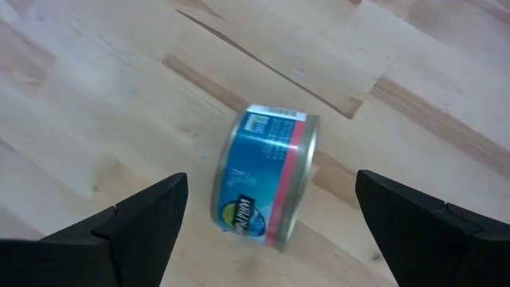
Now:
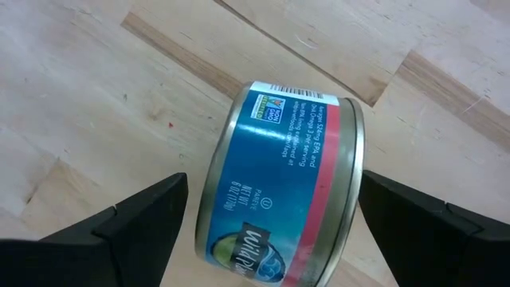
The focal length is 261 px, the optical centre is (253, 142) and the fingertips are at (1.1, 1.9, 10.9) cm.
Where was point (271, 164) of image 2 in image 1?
[256, 158]
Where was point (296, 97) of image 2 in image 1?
[276, 116]
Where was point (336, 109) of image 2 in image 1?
[302, 123]
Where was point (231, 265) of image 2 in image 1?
[233, 224]
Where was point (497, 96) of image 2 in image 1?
[455, 109]
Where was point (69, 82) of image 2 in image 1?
[126, 105]
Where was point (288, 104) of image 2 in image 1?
[270, 121]
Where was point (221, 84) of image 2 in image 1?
[235, 104]
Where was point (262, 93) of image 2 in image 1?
[254, 113]
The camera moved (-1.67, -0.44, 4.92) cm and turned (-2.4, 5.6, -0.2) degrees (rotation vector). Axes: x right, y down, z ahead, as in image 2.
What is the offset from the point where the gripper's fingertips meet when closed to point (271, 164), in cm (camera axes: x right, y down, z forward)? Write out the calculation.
Same point in image 1: (256, 158)
Lens distortion: small
Without the rotation = (256, 158) rotated by (2.4, -5.6, 0.2) degrees = (230, 147)
Shift in x = 230 - 271 = -41 px
Pixels from centre = 230 - 253 = -23 px
Depth = (focal length · move right - pixels from centre · move ahead) / shift = (261 · (-1.67) - (-23) · 4.92) / (-41) = (-435.87 - (-113.16)) / (-41) = -322.71 / (-41) = 7.9 cm
Right of the camera = (x - centre x) · depth / focal length = (271 - 253) · 7.9 / 261 = 0.5 cm
Down from the camera = (y - centre y) · depth / focal length = (164 - 142) · 7.9 / 261 = 0.7 cm
Offset = (right, down, depth) - fingertips = (0.5, 0.7, 7.9) - (1.1, 1.9, 10.9) = (-0.6, -1.2, -3.0) cm
Between the fingers? no
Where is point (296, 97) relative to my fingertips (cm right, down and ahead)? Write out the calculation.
Same point in image 1: (276, 116)
Lens distortion: small
Without the rotation = (276, 116) rotated by (2.4, -5.6, 0.2) degrees = (251, 105)
Shift in x = 251 - 296 = -45 px
Pixels from centre = 251 - 253 = -2 px
Depth = (focal length · move right - pixels from centre · move ahead) / shift = (261 · (-1.67) - (-2) · 4.92) / (-45) = (-435.87 - (-9.84)) / (-45) = -426.03 / (-45) = 9.5 cm
Right of the camera = (x - centre x) · depth / focal length = (296 - 253) · 9.5 / 261 = 1.6 cm
Down from the camera = (y - centre y) · depth / focal length = (97 - 142) · 9.5 / 261 = -1.6 cm
Offset = (right, down, depth) - fingertips = (1.6, -1.6, 9.5) - (1.1, 1.9, 10.9) = (0.5, -3.5, -1.4) cm
Between the fingers? no
